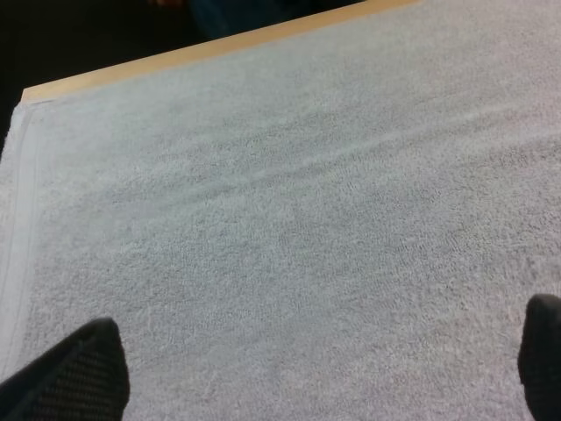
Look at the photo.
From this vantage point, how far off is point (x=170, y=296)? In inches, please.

Approximately 12.1 in.

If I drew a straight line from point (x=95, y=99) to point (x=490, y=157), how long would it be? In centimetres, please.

I'd say 30.9 cm.

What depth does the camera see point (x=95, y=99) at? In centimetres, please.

Roughly 43.9 cm from the viewpoint.

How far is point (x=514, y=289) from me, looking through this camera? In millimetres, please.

Close to 268 mm.

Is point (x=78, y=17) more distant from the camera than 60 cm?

yes

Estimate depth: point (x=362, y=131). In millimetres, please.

I'd say 356 mm.

